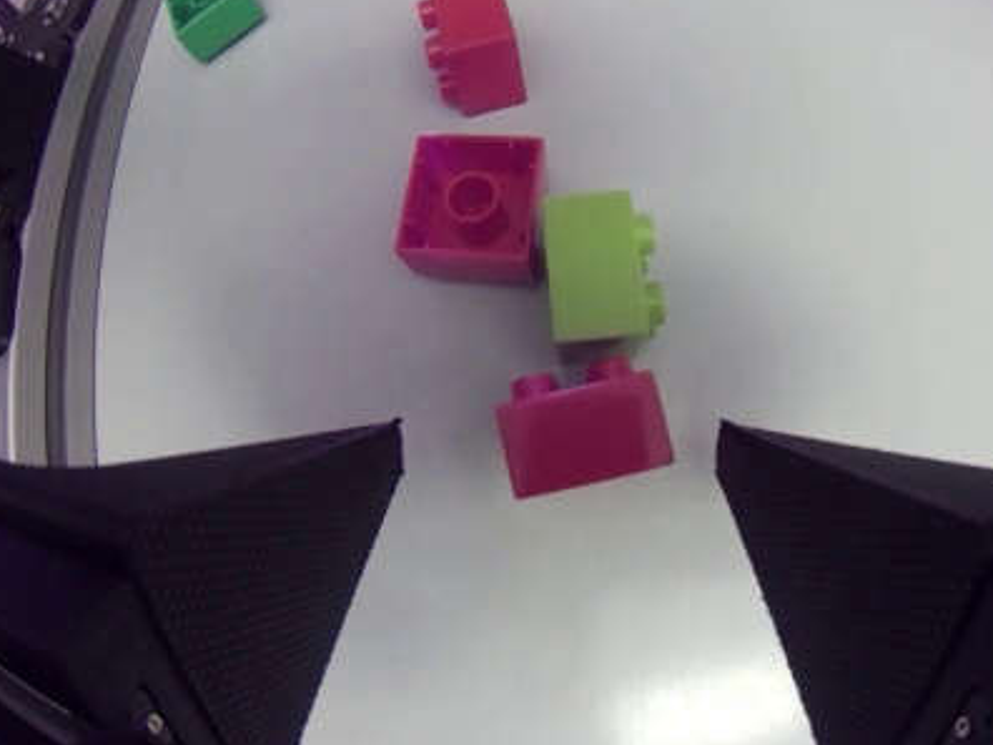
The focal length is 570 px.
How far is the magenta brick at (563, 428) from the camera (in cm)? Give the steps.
Actual size: about 3.2 cm
Opposite edges: (502, 444), (660, 405)
Size in pixels = sqrt((660 - 502)^2 + (444 - 405)^2) = 163 px
Depth = focal length * actual size / size in pixels = 570 * 3.2 / 163 = 11.2 cm
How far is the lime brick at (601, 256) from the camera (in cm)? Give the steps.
Actual size: about 3.2 cm
Opposite edges: (596, 191), (608, 338)
Size in pixels = sqrt((608 - 596)^2 + (338 - 191)^2) = 147 px
Depth = focal length * actual size / size in pixels = 570 * 3.2 / 147 = 12.4 cm
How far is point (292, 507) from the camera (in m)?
0.066
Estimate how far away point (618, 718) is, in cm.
11.6
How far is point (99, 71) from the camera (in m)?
0.155
